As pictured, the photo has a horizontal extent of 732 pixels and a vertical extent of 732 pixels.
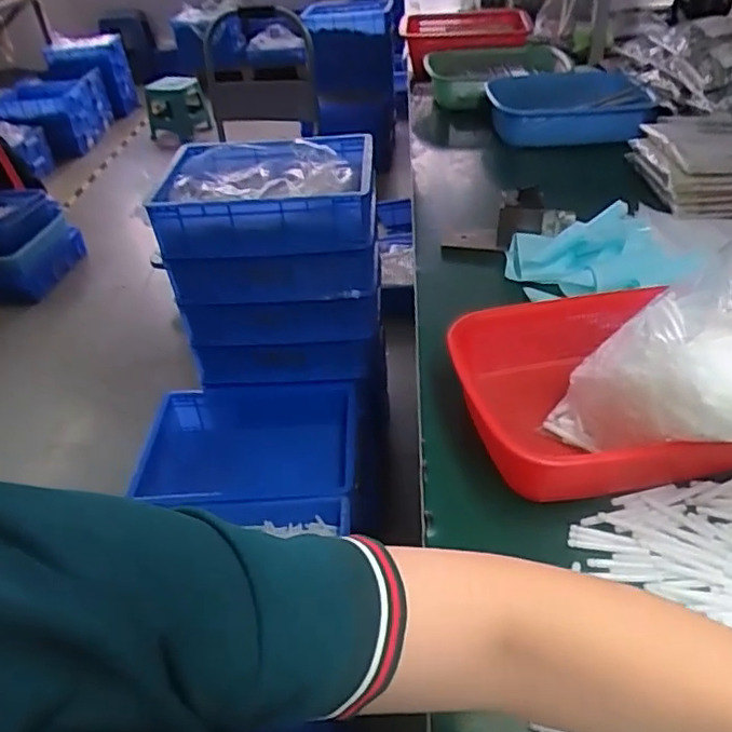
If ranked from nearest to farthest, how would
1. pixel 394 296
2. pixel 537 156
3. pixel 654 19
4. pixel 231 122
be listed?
pixel 537 156
pixel 654 19
pixel 394 296
pixel 231 122

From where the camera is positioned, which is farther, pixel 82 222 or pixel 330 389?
pixel 82 222

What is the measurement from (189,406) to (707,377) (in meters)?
1.079

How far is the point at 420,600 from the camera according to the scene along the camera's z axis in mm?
291

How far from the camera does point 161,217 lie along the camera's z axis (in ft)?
3.621

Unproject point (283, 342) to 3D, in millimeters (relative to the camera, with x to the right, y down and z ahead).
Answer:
(-167, -47, 1266)

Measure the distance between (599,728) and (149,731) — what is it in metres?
0.212

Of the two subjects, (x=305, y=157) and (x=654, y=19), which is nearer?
(x=305, y=157)

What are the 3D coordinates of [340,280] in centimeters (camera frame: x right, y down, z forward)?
(-4.8, -16.3, 118.3)

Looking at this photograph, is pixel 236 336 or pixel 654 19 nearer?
pixel 236 336

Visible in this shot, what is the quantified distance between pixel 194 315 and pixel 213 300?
6.1 cm

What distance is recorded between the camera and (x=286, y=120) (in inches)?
89.64

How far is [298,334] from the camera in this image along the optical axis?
125.2 cm

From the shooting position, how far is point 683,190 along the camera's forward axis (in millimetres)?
883

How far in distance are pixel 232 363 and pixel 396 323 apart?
80.7 cm

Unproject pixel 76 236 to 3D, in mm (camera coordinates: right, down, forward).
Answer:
(-1067, -475, 2298)

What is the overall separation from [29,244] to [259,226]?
1.406 meters

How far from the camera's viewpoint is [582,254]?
77.3 centimetres

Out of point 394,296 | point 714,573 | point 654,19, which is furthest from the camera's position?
point 394,296

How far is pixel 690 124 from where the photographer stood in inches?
37.75

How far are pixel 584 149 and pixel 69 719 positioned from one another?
3.835 ft

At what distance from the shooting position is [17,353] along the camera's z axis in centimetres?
214.1

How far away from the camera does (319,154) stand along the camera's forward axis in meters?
1.225
